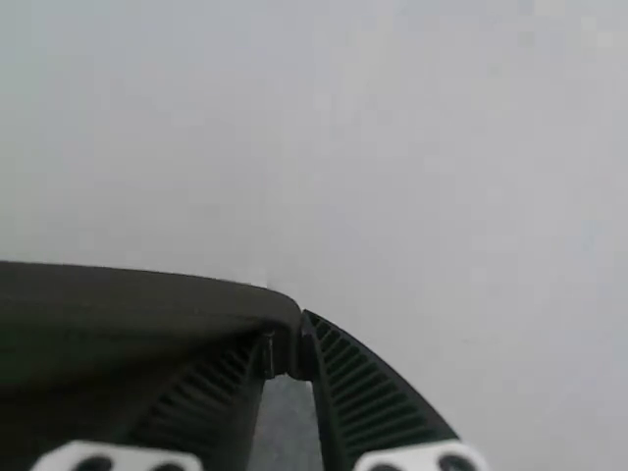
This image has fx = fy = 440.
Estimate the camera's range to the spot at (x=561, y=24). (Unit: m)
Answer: Its depth is about 0.258 metres.
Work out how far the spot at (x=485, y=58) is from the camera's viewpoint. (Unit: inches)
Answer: Roughly 9.8 inches.
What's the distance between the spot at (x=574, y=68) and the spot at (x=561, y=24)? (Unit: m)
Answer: That's roughly 0.027 metres.
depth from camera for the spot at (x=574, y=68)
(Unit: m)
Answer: Roughly 0.256 metres from the viewpoint.
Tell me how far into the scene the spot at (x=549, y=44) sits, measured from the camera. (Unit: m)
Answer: I'd estimate 0.255 metres.
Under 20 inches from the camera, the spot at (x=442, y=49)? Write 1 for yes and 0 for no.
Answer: 1
